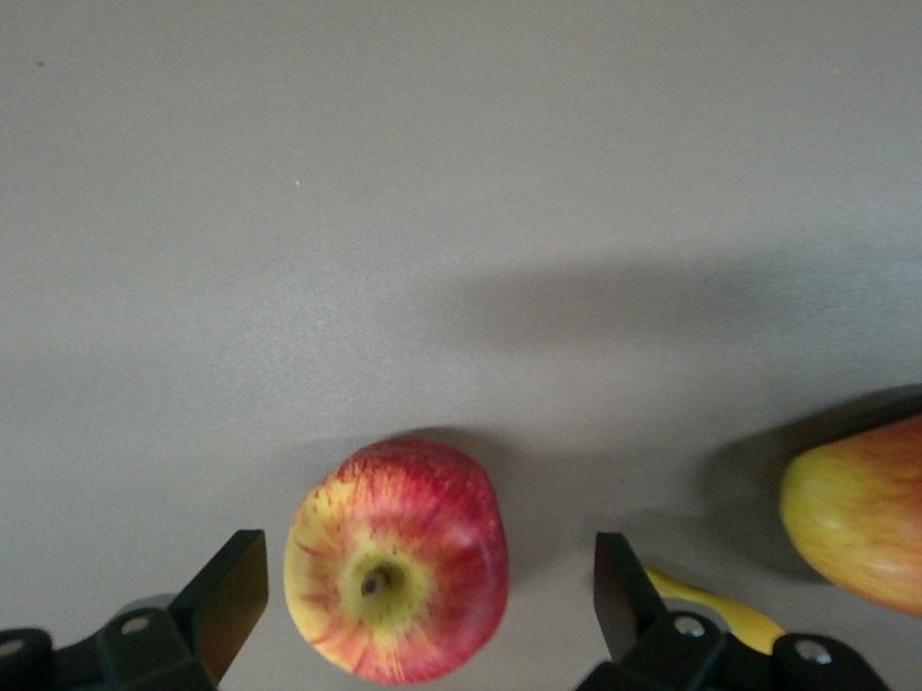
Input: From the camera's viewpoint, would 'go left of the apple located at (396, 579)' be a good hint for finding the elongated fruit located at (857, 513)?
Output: No.
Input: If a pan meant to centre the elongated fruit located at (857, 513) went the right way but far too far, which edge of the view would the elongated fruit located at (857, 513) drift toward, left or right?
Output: Left.
